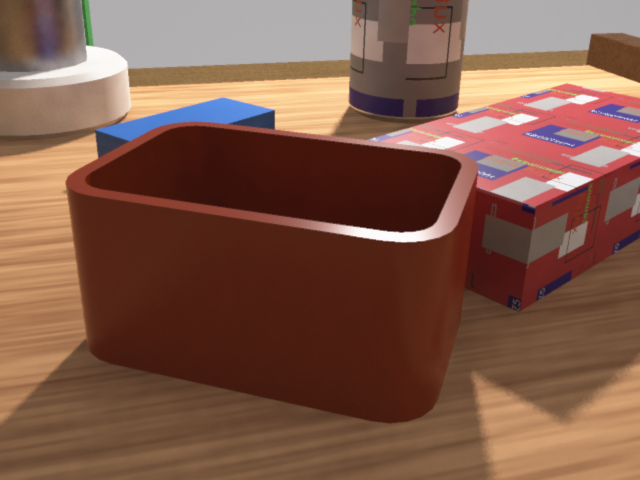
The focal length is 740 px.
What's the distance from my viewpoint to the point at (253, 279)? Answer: 7.8 inches.
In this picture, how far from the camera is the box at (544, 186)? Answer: 10.3 inches.
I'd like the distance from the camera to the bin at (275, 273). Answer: 7.7 inches.
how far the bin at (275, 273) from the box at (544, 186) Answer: 4.6 inches.
